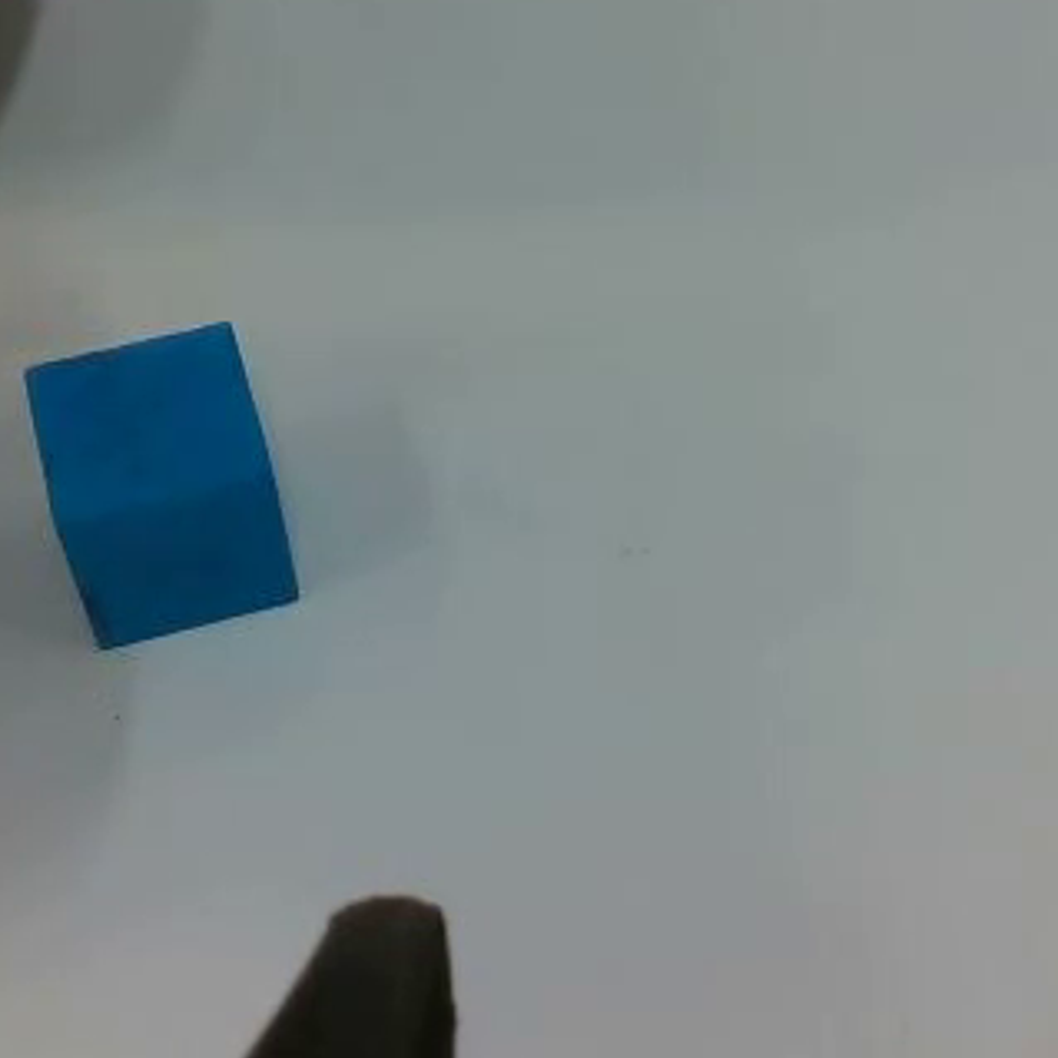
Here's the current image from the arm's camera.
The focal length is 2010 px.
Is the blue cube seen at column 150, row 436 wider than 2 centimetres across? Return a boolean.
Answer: True
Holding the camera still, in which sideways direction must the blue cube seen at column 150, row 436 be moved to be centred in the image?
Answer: Right.
